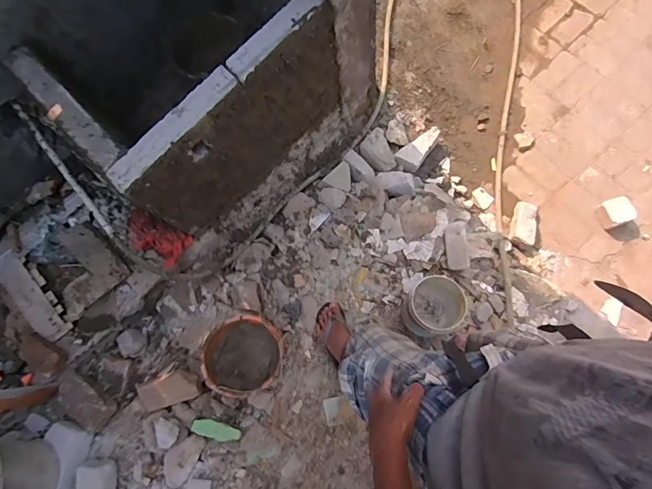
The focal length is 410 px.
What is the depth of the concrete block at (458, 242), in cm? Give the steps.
Edges: (453, 221), (459, 270)
Real size ≈ 17.3 cm
Apparent size = √((459 − 453)² + (270 − 221)²) = 49 px
Depth = focal length × real size ÷ apparent size = 410 × 17.3 ÷ 49 = 144.8 cm
